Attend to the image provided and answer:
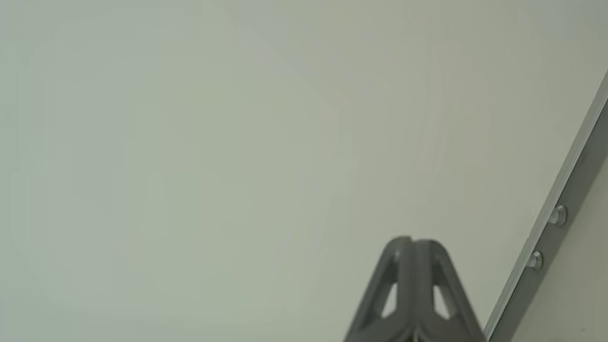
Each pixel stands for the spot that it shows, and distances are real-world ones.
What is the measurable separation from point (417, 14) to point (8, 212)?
0.605 meters

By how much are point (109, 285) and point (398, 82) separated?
53.4 centimetres

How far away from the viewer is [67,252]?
78.5 centimetres

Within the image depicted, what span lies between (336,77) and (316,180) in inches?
6.07

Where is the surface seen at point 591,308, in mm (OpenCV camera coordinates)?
(433, 208, 686)

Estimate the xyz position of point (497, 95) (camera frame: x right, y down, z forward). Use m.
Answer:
(0.264, -0.104, 0.662)

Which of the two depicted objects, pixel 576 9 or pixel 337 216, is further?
pixel 337 216

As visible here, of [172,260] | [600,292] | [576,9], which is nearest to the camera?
[576,9]

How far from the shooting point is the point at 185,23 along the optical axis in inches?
25.15

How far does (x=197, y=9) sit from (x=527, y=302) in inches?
28.63

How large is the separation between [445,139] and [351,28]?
0.662 ft

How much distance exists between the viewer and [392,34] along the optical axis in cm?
63.2

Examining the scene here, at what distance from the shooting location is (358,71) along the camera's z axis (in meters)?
0.657

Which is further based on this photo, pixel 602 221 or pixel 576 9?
pixel 602 221

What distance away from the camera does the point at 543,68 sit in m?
0.641

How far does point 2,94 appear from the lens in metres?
0.671

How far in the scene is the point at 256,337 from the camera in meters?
0.882

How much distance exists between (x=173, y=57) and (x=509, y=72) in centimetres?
42.7

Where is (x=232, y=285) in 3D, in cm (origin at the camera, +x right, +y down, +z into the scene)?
(-11.1, 18.4, 82.4)

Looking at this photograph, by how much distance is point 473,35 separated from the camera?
2.058ft

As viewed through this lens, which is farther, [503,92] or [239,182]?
[239,182]

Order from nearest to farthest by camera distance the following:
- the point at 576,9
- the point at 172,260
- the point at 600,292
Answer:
the point at 576,9 < the point at 600,292 < the point at 172,260

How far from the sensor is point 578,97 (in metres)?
0.658
